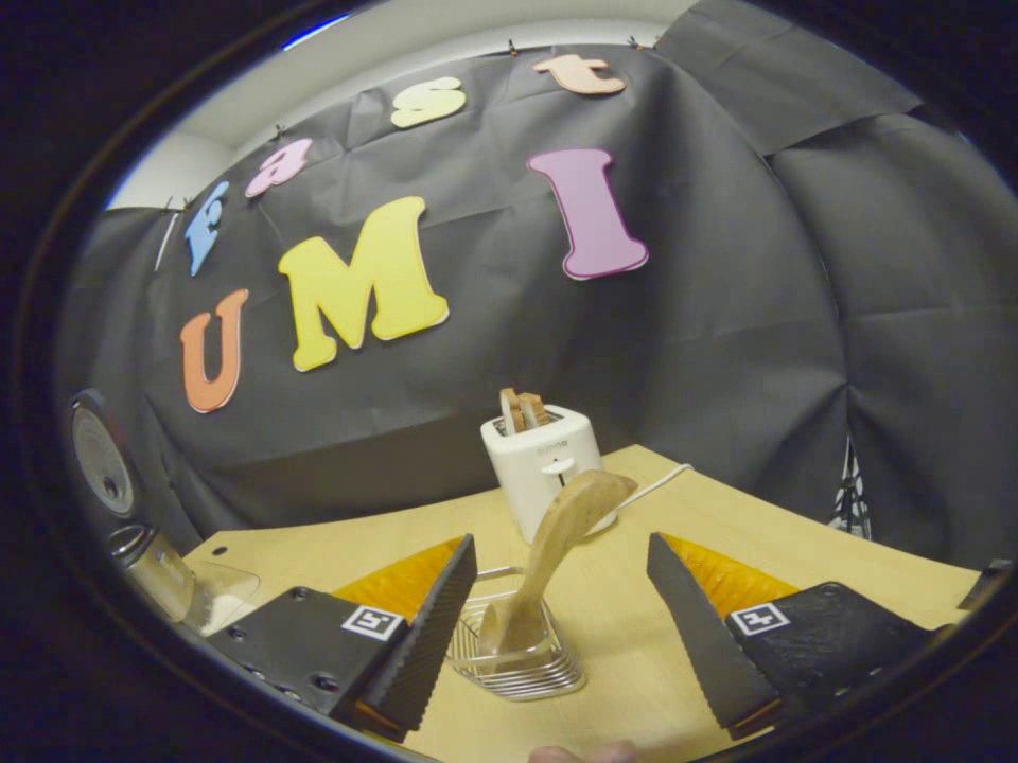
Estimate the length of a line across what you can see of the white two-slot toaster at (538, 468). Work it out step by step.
Real size: about 12.5 cm
Edges: (499, 484), (597, 446)
Apparent size = sqrt((597 - 499)^2 + (484 - 446)^2) = 105 px
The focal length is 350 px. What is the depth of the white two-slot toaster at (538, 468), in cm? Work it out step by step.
Depth = focal length * real size / apparent size = 350 * 12.5 / 105 = 41.7 cm
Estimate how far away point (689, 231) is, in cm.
54.7
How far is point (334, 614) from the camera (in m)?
0.062
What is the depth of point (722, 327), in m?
0.585
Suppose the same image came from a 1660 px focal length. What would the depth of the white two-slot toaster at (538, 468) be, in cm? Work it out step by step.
Depth = focal length * real size / apparent size = 1660 * 12.5 / 105 = 197.6 cm
